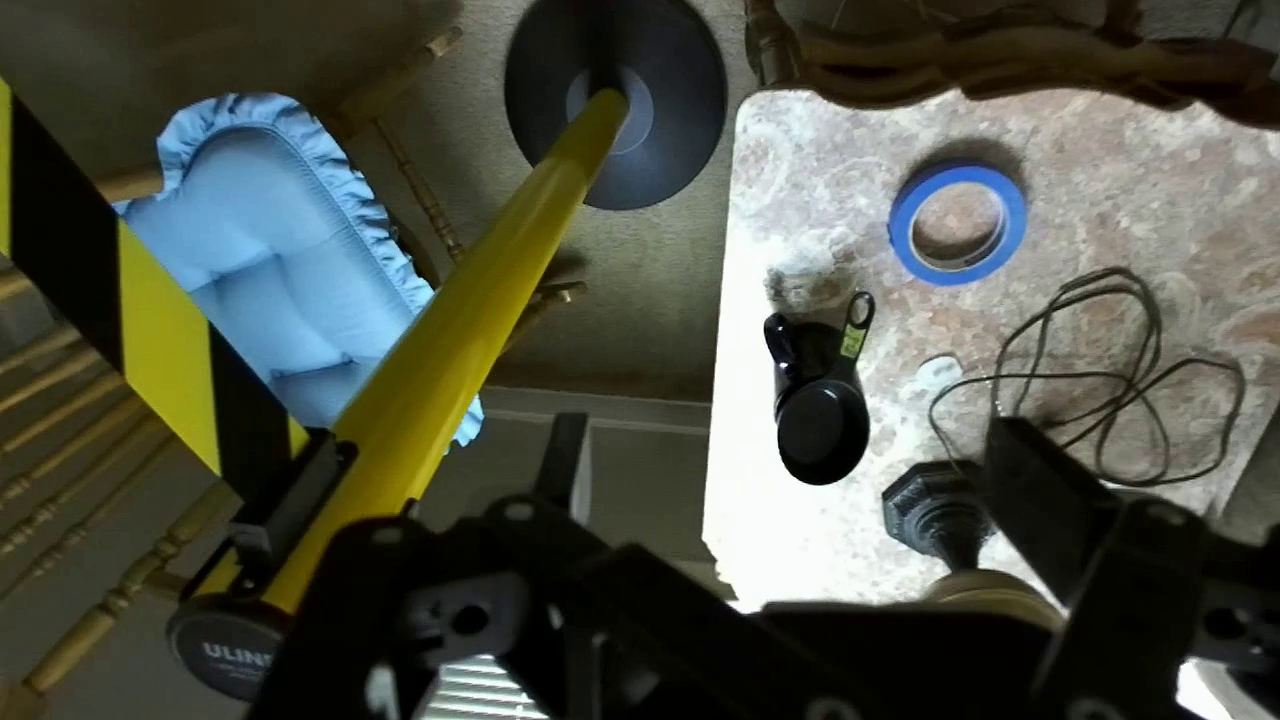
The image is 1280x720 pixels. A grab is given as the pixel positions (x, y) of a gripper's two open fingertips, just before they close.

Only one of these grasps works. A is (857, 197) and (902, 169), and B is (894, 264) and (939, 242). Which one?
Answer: B

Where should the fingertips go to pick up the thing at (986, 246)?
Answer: [[959, 217], [1025, 176]]

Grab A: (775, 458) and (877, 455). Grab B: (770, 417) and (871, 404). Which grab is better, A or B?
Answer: B

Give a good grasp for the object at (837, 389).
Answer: [[768, 399], [870, 389]]

